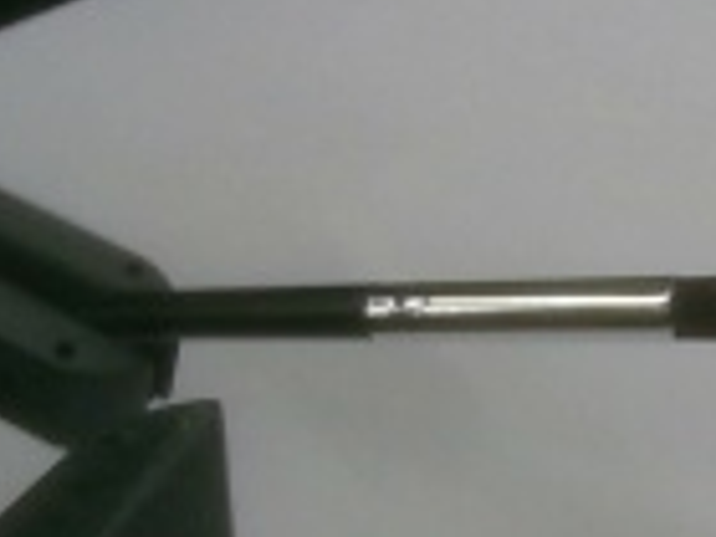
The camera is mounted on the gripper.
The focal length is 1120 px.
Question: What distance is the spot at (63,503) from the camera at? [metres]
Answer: The depth is 0.081 metres.

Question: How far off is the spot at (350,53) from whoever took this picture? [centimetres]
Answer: 42.4 centimetres from the camera.

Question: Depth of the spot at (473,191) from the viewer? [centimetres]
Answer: I'd say 35.5 centimetres.

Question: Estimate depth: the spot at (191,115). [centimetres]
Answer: Maybe 41.6 centimetres.

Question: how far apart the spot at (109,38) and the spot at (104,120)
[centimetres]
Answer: I get 5.6 centimetres.

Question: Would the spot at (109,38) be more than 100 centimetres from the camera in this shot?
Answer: no

